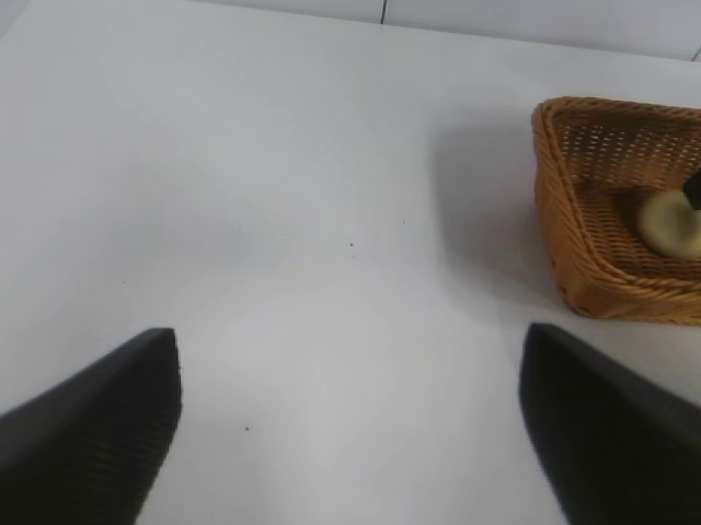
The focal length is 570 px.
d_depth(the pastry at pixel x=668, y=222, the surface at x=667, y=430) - 37.4 cm
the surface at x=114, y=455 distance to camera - 9.4 cm
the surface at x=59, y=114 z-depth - 51.9 cm
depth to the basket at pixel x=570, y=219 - 40.2 cm
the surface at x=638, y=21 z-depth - 68.3 cm
